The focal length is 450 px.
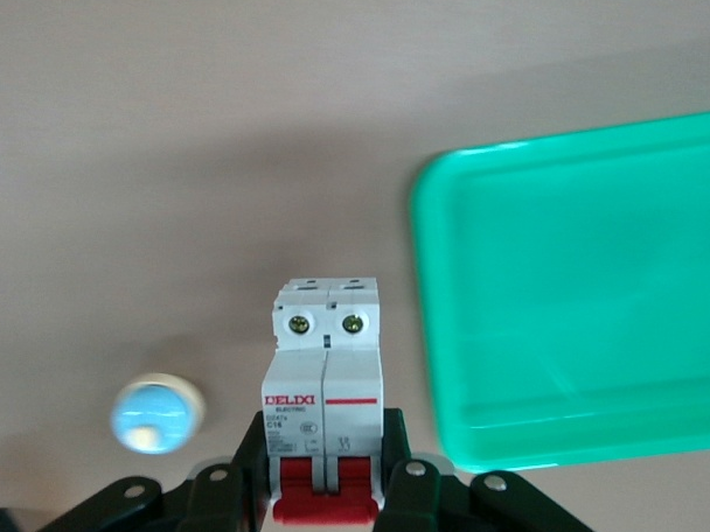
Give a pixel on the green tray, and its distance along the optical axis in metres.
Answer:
[577,291], 0.345 metres

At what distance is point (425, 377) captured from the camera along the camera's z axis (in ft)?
1.22

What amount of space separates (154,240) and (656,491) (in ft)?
1.62

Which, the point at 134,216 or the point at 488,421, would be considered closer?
the point at 134,216

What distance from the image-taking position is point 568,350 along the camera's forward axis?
0.36m

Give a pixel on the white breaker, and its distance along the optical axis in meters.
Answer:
(325, 371), 0.139 meters

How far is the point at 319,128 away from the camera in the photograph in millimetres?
307

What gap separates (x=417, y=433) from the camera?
0.39 m

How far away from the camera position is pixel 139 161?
31.5 cm

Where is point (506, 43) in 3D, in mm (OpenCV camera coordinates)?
(97, -143, 289)

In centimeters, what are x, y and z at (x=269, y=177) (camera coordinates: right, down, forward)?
(-6.0, -6.2, 31.8)

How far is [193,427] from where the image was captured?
0.37 meters

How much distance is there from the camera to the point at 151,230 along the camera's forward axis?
1.088 feet

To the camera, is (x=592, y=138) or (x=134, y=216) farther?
(x=134, y=216)

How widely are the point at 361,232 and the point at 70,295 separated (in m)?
0.23

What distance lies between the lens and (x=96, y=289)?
348 millimetres

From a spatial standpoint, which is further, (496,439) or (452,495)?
(496,439)

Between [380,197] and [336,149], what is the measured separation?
0.04m

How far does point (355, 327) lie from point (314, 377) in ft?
0.08
